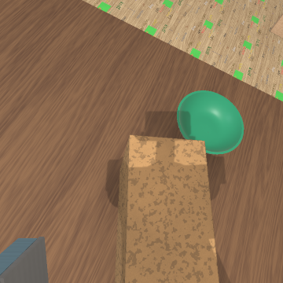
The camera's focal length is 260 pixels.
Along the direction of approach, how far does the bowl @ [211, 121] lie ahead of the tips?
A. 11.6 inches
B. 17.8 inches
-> A
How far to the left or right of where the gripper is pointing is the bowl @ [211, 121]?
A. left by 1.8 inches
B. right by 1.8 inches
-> B
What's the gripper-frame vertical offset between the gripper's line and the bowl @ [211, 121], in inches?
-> up by 0.7 inches
